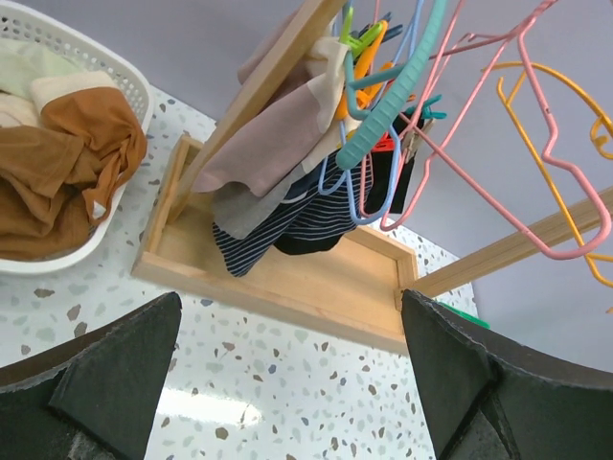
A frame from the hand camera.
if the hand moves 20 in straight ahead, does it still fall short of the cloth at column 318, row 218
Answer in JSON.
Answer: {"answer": false}
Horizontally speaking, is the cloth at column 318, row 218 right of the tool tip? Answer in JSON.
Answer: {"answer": true}
